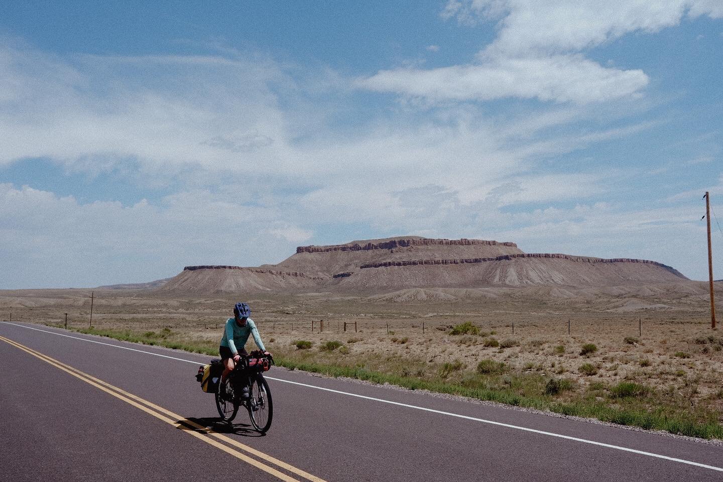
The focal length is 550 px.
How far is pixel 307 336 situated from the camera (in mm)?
36938

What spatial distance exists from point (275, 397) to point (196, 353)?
12102 millimetres

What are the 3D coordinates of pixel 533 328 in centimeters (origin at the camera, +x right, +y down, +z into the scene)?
(1416, 719, 4531)

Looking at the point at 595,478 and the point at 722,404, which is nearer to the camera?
the point at 595,478

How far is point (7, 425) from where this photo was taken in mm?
8398

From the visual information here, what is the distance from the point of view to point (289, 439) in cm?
756

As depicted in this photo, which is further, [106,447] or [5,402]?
[5,402]

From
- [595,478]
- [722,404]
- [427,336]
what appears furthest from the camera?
[427,336]

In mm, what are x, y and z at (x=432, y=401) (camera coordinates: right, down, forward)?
(1429, 3226, 11102)

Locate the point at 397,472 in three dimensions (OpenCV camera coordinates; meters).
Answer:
(0.40, 2.55, 6.09)

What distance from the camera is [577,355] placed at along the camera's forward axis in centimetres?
2225

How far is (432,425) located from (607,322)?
52.1 metres

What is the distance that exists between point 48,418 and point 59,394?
254 cm

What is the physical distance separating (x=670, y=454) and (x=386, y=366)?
14.0 m

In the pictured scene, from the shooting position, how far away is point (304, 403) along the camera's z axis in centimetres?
1052

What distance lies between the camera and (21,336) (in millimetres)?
30609

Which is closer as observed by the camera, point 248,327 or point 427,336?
point 248,327

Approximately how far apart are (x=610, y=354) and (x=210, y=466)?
1962 cm

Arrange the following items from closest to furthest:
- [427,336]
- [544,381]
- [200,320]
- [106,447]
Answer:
[106,447] → [544,381] → [427,336] → [200,320]

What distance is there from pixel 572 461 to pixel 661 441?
86.7 inches

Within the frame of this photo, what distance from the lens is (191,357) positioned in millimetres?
19938

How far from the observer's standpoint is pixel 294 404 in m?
10.4

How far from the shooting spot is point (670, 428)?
29.3 ft
